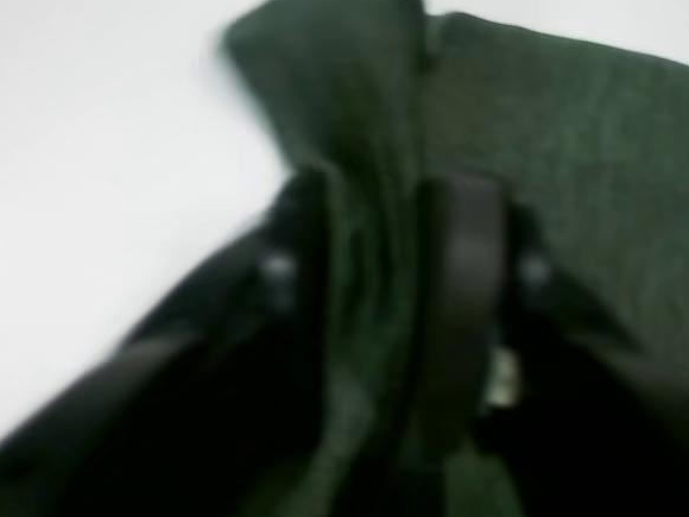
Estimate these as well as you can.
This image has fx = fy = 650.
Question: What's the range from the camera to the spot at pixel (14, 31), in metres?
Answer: 0.110 metres

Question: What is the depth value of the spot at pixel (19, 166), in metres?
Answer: 0.105 metres

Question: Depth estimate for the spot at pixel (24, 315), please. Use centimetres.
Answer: 10.0 centimetres

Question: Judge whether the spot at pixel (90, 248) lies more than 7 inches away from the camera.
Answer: no

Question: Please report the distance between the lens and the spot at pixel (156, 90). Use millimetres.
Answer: 112 millimetres

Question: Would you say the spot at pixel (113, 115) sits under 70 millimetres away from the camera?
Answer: no

